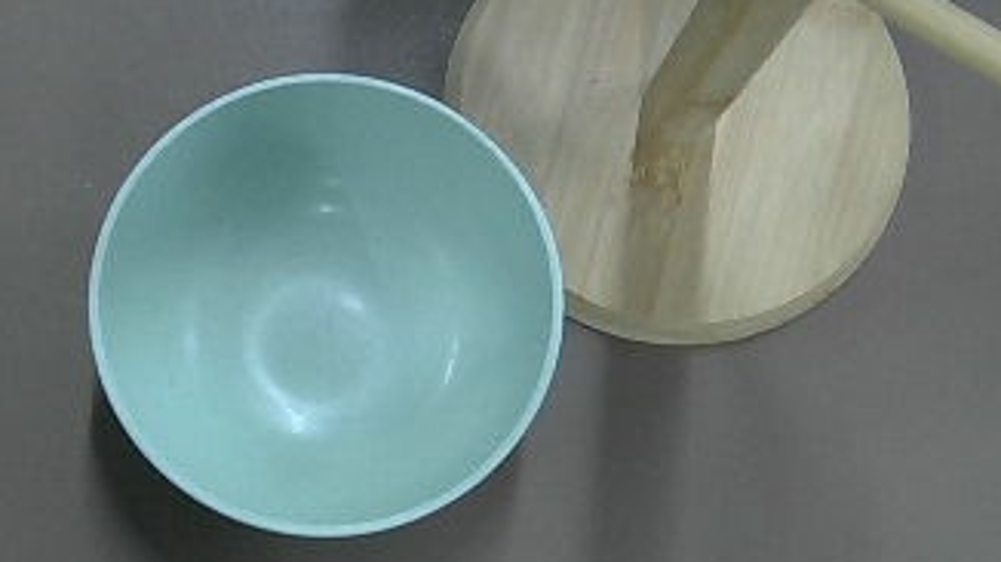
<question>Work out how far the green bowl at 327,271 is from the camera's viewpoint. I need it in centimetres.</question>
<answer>45.0</answer>
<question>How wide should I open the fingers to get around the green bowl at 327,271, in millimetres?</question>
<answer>134</answer>
